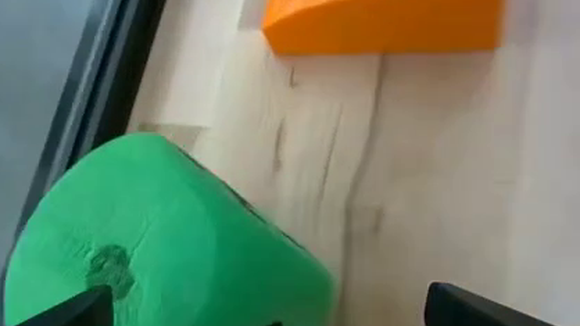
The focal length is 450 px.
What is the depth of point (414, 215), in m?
0.16
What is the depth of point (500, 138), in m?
0.15
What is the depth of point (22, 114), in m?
1.58
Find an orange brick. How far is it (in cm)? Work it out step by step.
Pixel: (382, 9)
Edge pixels: (264, 12), (502, 12)
Apparent size = 502 − 264 = 238 px
True size ≈ 8.8 cm
Depth = focal length × true size ÷ apparent size = 450 × 8.8 ÷ 238 = 16.6 cm
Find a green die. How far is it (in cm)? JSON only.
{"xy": [165, 296], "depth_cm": 10.4}
